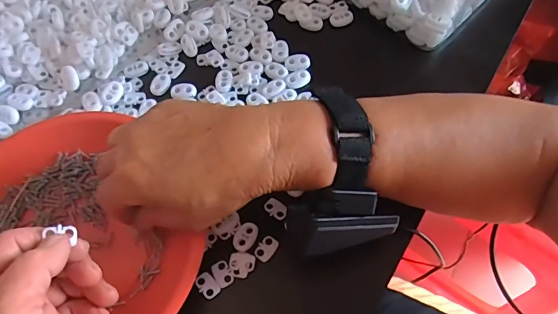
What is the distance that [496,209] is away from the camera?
0.923ft

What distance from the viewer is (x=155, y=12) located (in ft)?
1.28

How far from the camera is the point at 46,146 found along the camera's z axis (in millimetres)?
338

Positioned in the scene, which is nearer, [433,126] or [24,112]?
[433,126]

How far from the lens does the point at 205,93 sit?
37.1cm

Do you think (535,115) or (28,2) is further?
(28,2)

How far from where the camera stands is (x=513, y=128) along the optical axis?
26.3 centimetres

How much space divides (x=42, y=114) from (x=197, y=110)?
0.18m

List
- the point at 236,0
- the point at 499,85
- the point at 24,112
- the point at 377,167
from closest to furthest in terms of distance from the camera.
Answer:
the point at 377,167 → the point at 24,112 → the point at 236,0 → the point at 499,85

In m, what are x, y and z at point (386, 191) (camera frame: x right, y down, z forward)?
(0.069, 0.022, 0.270)

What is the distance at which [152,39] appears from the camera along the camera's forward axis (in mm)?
399

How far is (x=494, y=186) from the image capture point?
0.27 metres

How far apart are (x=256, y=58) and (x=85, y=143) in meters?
0.16

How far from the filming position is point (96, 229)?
0.32 m

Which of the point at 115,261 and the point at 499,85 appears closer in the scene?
the point at 115,261

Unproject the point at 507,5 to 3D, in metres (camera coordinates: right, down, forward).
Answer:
(0.213, -0.141, 0.390)

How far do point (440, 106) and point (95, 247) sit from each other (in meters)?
0.27

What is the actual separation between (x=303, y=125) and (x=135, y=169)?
0.333ft

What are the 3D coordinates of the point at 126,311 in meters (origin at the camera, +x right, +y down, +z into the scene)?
(-0.105, 0.106, 0.289)

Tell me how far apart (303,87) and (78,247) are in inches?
8.51

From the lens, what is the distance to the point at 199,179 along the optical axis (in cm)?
24.2

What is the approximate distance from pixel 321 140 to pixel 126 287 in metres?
0.18

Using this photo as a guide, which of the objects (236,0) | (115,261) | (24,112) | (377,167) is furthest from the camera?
(236,0)
